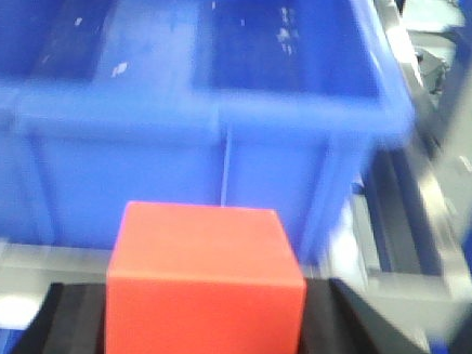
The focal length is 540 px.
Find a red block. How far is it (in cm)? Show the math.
Location: (208, 285)
Endpoints: (106, 317), (299, 326)
Size in the image = sqrt((299 - 106)^2 + (326 - 317)^2) = 193 px
Actual size: about 3.4 cm
Distance from the camera = focal length * actual size / size in the image = 540 * 3.4 / 193 = 9.5 cm
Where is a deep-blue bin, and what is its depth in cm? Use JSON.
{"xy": [63, 76], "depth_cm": 63.9}
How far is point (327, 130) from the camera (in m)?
0.348
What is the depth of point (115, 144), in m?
0.344
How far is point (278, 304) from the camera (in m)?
0.095
